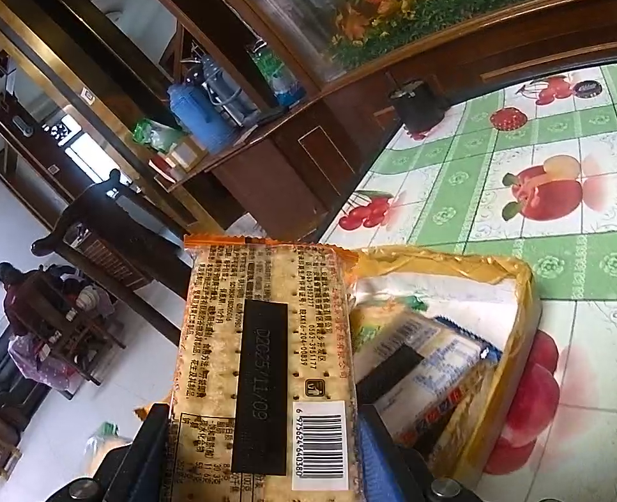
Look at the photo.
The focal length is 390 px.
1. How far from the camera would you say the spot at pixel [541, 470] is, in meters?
0.139 meters.
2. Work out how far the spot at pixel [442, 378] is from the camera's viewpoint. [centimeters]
16.1 centimeters.
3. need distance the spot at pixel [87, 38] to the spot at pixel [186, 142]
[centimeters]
91.7 centimeters.
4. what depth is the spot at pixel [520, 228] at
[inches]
10.5 inches.
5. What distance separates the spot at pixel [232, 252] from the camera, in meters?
0.149 meters.
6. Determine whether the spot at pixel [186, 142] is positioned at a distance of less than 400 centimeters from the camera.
Yes.
